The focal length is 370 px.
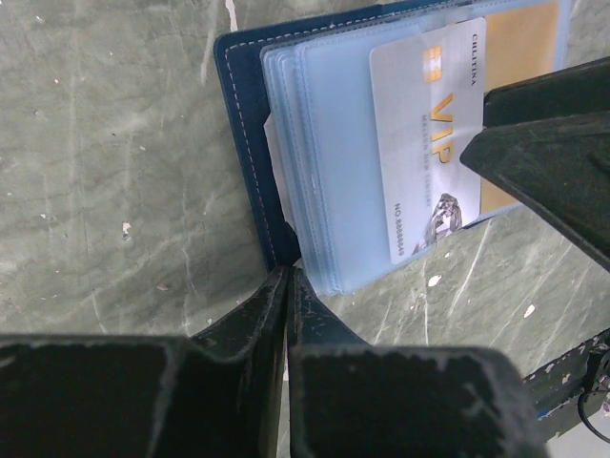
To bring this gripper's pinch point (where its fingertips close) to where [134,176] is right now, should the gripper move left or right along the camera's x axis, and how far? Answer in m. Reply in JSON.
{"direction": "left", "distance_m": 0.055}

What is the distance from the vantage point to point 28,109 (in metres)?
0.100

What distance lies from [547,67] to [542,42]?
0.011m

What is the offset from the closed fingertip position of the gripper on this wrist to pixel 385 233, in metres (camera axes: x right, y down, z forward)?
(0.032, -0.018, 0.001)

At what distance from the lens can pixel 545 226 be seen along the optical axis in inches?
8.89

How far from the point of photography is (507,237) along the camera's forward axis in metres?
0.213

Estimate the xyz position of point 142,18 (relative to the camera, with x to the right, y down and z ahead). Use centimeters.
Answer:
(-4.5, -5.9, 10.3)

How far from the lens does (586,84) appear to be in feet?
0.430

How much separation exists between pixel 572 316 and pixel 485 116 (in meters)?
0.223

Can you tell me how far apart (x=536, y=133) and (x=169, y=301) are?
136 millimetres

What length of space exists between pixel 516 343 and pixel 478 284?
8.4cm

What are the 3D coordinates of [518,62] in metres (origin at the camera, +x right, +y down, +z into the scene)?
(0.086, -0.068, 0.148)

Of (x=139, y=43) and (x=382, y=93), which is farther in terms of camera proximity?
(x=382, y=93)

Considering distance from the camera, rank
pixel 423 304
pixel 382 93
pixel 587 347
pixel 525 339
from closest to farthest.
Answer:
1. pixel 382 93
2. pixel 423 304
3. pixel 525 339
4. pixel 587 347

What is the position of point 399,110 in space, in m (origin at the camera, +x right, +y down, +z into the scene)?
(0.034, -0.043, 0.133)

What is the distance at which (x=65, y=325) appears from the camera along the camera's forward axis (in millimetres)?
126

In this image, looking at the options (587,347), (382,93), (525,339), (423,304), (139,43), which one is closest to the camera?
(139,43)

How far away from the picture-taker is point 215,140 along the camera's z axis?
0.124 metres

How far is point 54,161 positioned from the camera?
10.7cm

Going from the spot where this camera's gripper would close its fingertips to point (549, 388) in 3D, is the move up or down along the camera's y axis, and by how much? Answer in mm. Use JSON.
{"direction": "down", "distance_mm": 117}

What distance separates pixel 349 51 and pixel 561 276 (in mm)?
233

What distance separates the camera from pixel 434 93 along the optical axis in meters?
0.136

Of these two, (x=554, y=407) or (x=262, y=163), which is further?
(x=554, y=407)

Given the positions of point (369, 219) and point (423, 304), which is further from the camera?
point (423, 304)

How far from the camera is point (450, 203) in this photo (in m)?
0.160

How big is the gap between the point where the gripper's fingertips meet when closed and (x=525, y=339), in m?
0.210

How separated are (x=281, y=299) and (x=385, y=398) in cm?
8.0
